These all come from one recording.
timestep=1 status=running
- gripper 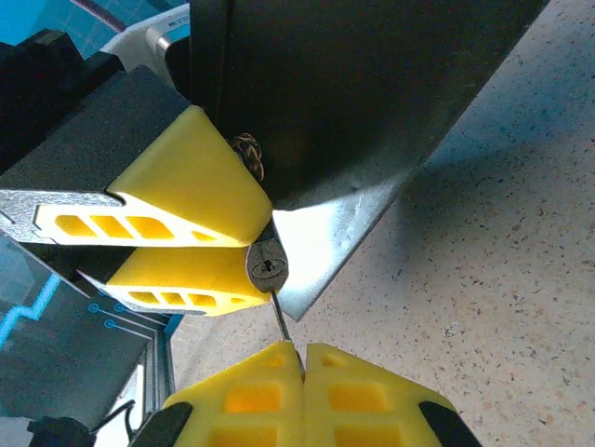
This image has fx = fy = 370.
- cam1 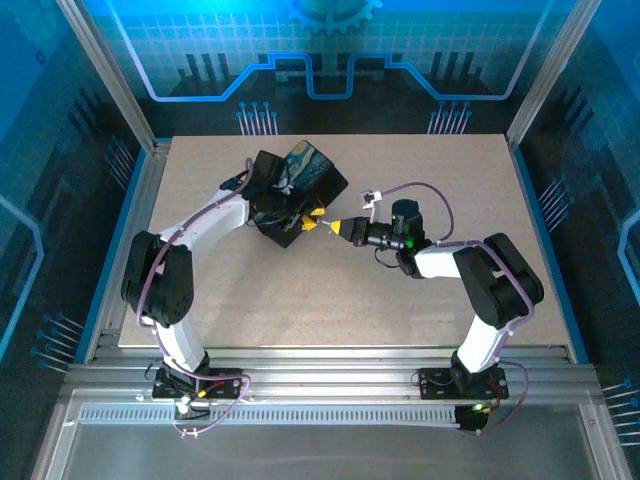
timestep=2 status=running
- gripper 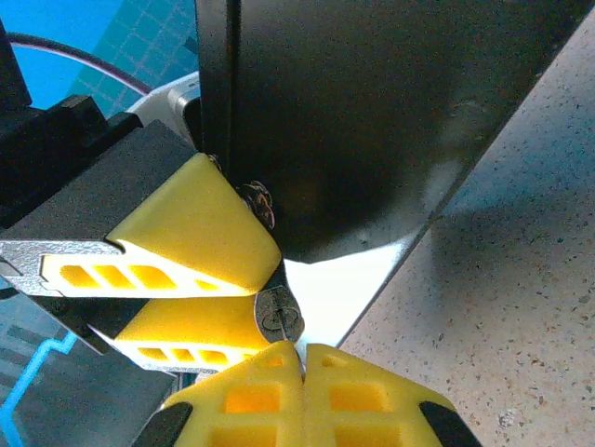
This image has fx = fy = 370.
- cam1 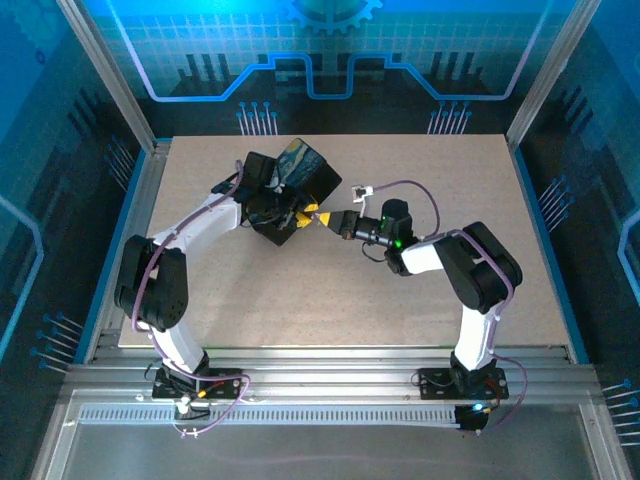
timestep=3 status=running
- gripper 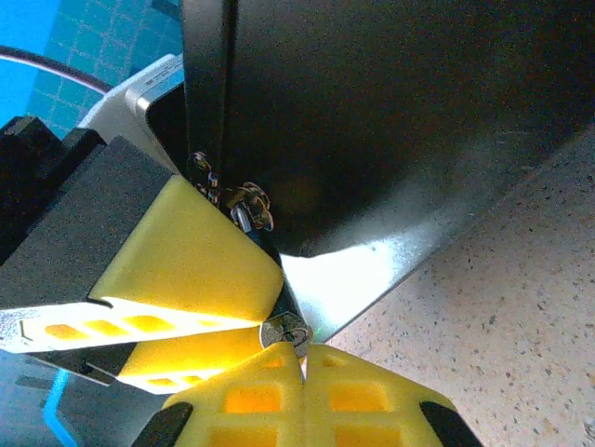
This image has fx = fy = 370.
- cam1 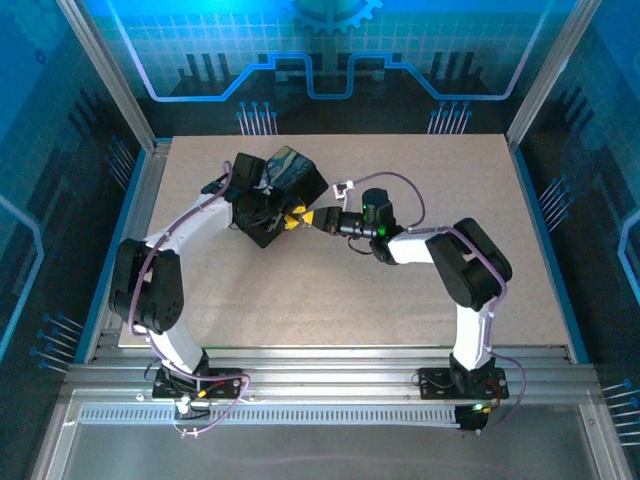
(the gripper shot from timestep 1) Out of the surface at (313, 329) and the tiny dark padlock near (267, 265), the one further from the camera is the surface at (313, 329).
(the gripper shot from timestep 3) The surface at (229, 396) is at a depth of 2.7 in.
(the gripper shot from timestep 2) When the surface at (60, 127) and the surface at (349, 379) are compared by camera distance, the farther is the surface at (60, 127).
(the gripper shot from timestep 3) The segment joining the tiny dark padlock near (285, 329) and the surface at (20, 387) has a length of 29.7 in.
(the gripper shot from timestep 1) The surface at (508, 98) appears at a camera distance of 10.4 in.
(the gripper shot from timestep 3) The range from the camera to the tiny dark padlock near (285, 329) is 3.8 in.
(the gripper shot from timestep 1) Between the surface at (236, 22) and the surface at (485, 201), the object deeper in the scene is the surface at (485, 201).
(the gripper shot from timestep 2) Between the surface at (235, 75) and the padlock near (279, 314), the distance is 2.9 in.
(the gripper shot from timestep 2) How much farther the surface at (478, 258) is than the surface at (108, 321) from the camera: 4.9 in.
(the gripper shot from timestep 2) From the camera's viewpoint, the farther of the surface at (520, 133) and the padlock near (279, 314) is the surface at (520, 133).
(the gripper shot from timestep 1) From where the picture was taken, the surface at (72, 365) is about 26.9 in away.
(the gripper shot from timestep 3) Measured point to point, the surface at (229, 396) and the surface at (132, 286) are 1.2 in apart.
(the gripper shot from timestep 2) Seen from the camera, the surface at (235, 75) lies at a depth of 4.4 in.
